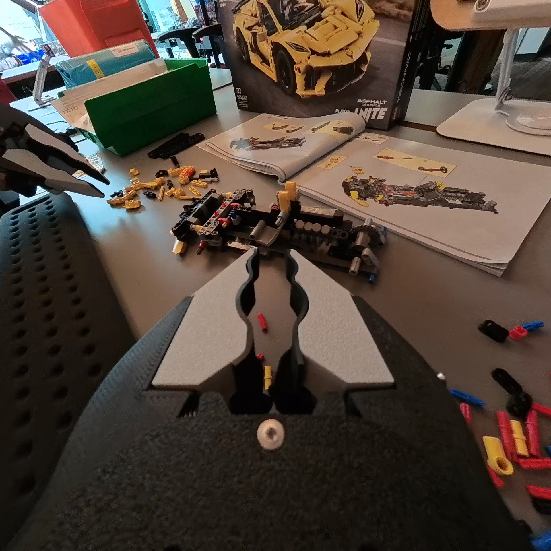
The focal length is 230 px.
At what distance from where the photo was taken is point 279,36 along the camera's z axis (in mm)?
410

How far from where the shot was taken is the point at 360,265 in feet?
0.679

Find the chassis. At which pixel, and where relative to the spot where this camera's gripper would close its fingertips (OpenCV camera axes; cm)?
(268, 226), offset (-0.7, -3.8, 9.8)

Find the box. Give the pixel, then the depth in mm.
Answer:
(322, 53), 381 mm

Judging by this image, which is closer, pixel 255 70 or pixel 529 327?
pixel 529 327

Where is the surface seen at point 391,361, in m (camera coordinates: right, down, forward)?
(0.035, 0.026, 0.069)

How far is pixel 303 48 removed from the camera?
0.394m

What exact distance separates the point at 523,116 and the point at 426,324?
0.390 metres

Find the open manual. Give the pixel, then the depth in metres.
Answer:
(417, 190), 0.276 metres

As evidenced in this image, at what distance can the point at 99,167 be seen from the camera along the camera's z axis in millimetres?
472

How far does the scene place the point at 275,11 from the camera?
38.9 cm

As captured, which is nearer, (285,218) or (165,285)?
(285,218)

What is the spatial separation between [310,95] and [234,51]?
0.208 m

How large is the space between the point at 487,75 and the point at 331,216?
2.620 meters

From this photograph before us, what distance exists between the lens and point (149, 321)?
0.217 m

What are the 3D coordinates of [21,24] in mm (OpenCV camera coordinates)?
(-3126, -3087, 2846)

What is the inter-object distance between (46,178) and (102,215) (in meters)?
0.072

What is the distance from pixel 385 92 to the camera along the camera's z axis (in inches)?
14.03

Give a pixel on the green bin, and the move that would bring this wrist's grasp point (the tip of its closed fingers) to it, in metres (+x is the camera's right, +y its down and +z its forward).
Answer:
(149, 107), offset (-0.262, -0.334, 0.329)

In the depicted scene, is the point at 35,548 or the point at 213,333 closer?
the point at 35,548

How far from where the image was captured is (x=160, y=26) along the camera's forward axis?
4137 mm
